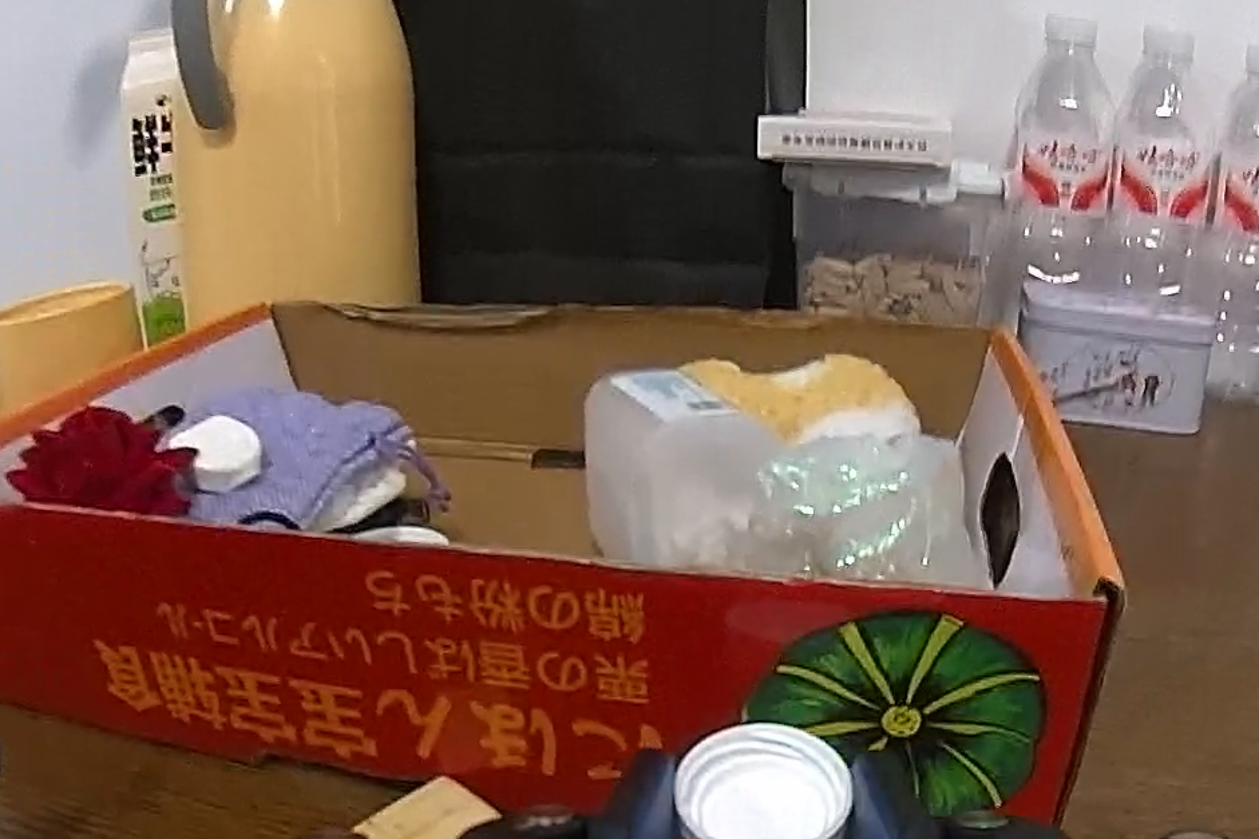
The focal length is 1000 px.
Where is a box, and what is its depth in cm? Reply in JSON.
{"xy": [511, 663], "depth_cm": 19.4}
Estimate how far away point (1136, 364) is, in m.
0.49
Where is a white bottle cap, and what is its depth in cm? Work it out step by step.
Position in the image: (764, 796)
Edges: (676, 804), (850, 804)
Span in the image = 850 - 676 = 174 px
Real span ~ 2.1 cm
Distance = focal length * real span / span in the image = 1000 * 2.1 / 174 = 12.1 cm
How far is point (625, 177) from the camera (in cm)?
53.1
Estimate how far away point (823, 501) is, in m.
0.23
